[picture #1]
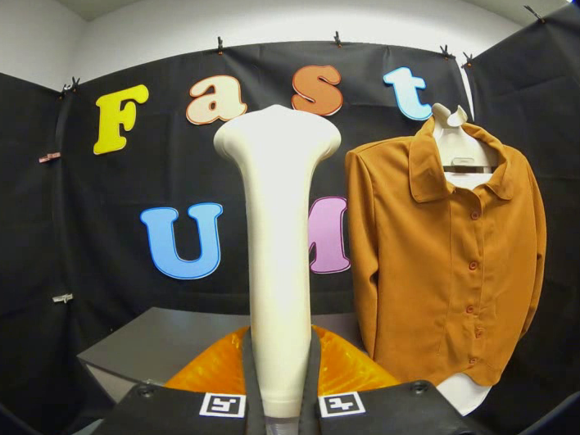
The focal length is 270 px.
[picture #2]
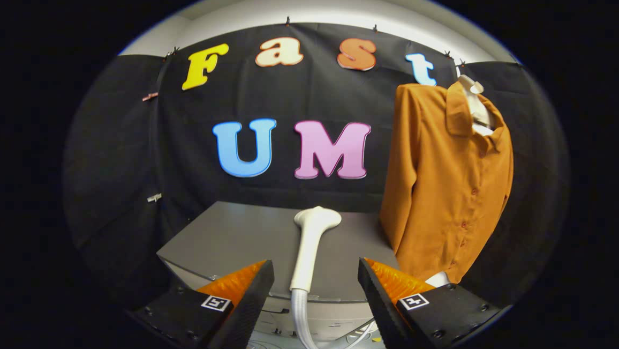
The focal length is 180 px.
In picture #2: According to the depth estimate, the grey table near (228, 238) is 35.9 cm from the camera.
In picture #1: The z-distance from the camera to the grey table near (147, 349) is 40.4 cm.
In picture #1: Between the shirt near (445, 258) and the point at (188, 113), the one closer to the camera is the shirt near (445, 258).
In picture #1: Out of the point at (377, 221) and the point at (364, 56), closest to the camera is the point at (377, 221).
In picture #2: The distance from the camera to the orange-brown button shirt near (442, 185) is 28.9 cm.
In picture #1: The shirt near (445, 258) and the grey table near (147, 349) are 57.1 cm apart.
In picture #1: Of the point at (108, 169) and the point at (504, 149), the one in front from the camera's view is the point at (504, 149).
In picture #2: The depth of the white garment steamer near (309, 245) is 31.6 cm.
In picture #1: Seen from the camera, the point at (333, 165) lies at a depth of 92.2 cm.
